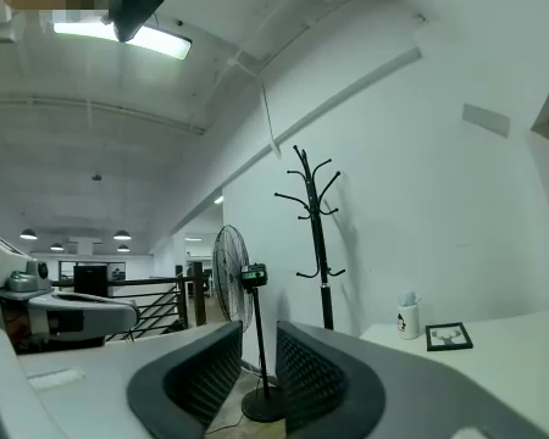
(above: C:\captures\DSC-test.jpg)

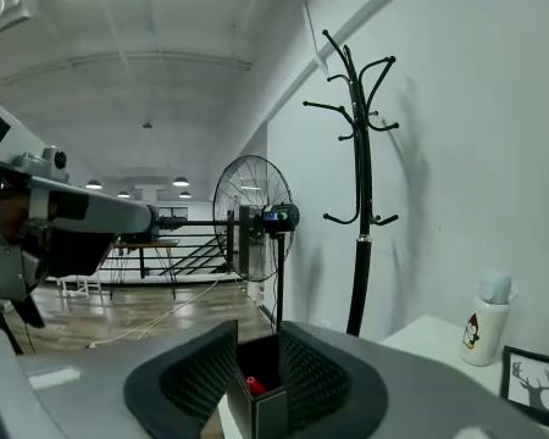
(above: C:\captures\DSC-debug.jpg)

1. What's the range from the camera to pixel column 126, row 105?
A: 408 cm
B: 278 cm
B
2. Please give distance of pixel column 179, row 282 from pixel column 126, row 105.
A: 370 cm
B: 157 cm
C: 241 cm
A
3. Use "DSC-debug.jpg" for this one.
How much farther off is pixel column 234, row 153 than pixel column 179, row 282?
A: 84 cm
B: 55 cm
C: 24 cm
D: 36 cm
B
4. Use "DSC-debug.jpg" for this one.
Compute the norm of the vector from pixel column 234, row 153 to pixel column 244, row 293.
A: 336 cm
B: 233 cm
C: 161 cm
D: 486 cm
B
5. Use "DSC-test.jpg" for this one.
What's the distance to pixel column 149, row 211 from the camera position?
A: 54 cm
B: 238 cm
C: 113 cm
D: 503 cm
D
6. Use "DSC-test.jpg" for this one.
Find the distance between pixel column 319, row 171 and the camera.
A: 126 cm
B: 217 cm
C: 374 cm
A
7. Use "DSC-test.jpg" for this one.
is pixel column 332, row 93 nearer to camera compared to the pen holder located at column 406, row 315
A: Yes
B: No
B
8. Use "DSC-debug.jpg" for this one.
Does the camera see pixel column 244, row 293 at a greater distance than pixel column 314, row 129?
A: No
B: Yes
B
